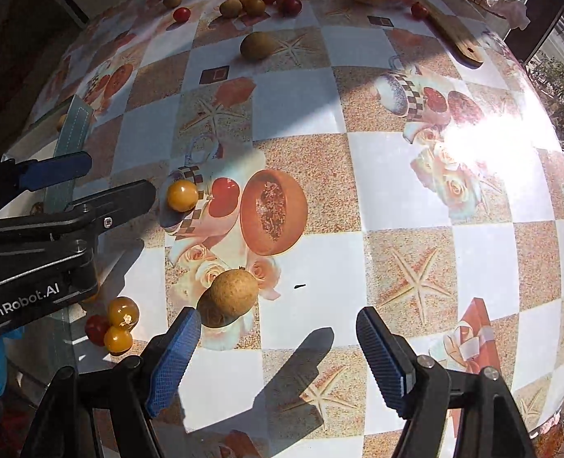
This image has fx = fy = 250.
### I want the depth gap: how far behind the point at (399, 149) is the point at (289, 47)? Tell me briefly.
Approximately 1.2 in.

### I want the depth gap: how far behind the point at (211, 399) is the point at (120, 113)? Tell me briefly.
Approximately 2.2 in.

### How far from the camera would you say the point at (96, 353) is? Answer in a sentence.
It's about 5.9 in away.

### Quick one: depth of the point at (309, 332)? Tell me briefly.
Looks like 5.3 in.

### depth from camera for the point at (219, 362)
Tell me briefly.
5.4 in, roughly.

